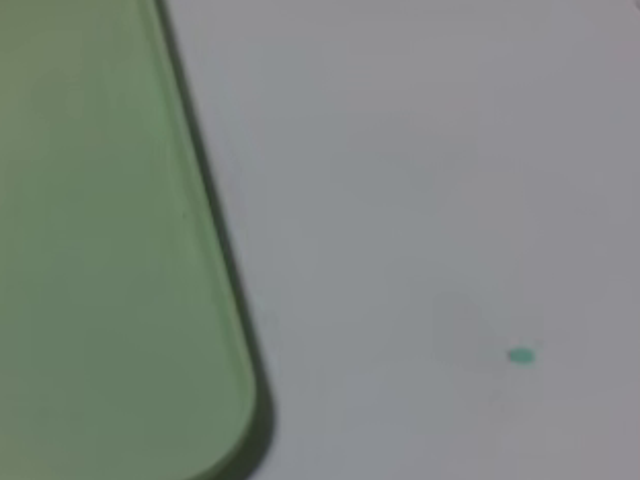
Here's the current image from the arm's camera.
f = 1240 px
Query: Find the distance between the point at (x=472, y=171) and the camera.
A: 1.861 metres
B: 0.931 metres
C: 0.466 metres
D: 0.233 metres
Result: C
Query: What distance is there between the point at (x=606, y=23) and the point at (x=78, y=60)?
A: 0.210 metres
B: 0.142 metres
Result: A
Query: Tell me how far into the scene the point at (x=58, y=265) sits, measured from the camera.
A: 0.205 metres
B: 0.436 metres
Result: B
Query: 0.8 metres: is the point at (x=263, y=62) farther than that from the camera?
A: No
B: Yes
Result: A
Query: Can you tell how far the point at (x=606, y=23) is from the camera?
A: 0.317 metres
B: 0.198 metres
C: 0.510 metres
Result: C
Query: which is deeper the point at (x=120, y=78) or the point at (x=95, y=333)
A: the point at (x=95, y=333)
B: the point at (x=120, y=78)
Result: B
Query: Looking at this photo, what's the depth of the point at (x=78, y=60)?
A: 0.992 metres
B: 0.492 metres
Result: B
